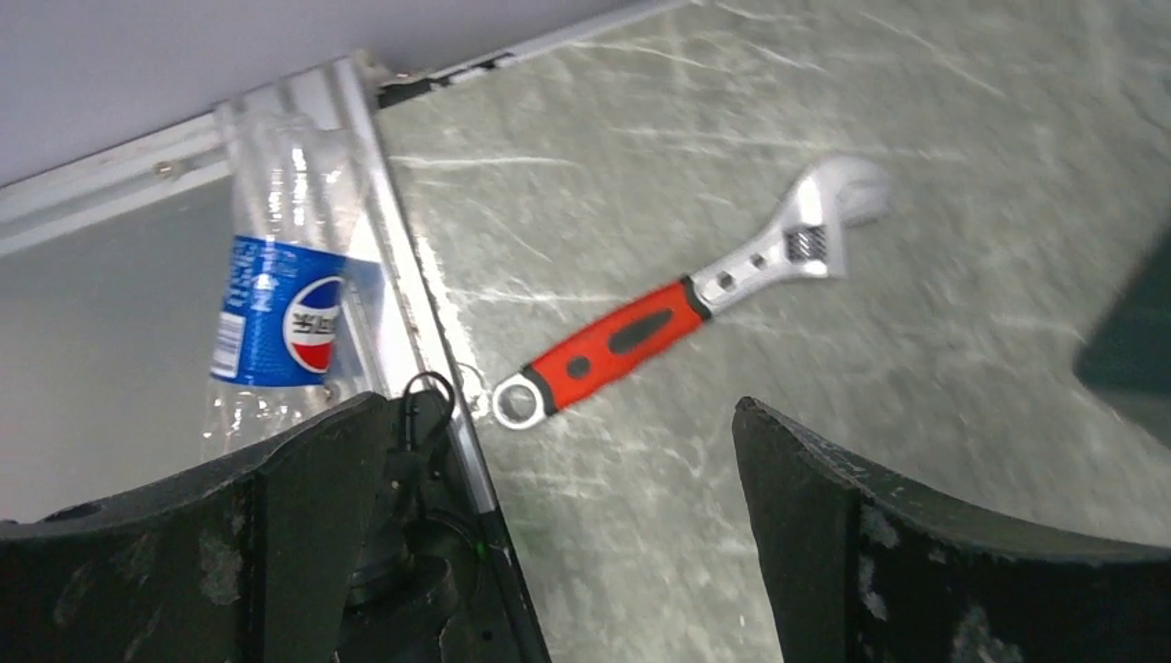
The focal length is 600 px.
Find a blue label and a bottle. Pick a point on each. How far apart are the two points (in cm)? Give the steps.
Blue label: pixel (278, 316), depth ≈ 29.6 cm
Bottle: pixel (298, 192), depth ≈ 30.7 cm
Gap in the image plane ≈ 6.5 cm
Depth gap = 30.7 − 29.6 = 1.1 cm
Straight-line distance = √(gap in the image plane² + depth gap²) = √(6.5² + 1.1²) = 6.6 cm
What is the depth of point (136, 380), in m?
0.366
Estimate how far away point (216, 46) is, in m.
0.295
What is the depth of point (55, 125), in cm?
32.1
